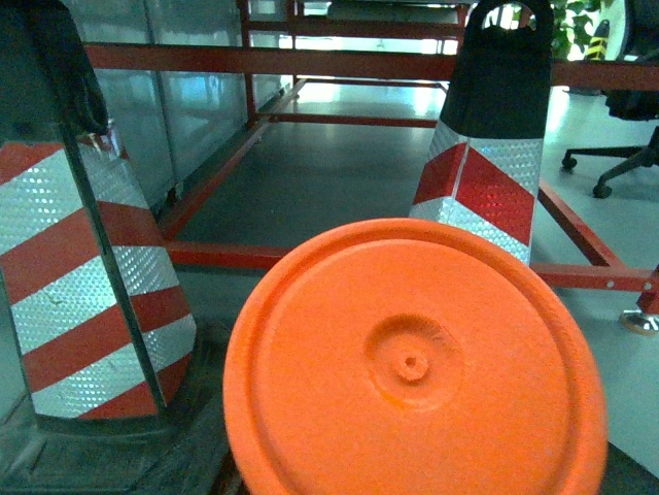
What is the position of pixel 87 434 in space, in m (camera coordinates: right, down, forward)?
(-0.376, 0.270, 0.624)

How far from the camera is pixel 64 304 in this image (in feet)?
1.75

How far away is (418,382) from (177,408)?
0.69m

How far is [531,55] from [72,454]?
0.81m

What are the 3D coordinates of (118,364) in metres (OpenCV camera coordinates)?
(-0.304, 0.152, 0.580)

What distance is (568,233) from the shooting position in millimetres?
1155

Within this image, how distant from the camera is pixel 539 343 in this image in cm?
6.2

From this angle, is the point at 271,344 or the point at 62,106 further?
the point at 62,106

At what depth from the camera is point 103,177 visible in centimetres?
50.7

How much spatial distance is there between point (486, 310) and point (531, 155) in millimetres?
499

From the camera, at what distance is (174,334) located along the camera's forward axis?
0.67 metres

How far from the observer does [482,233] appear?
1.731ft

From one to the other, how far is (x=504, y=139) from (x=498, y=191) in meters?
0.06

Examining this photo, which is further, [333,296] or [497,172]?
[497,172]

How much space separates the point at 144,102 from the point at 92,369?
88.7 cm

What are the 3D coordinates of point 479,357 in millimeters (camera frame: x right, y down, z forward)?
(22, 15, 63)

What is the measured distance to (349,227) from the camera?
68mm

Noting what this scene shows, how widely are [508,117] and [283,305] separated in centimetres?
49.0

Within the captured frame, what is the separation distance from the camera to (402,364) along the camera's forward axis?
0.06 m

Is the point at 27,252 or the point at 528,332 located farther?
the point at 27,252

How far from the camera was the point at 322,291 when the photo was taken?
64 millimetres
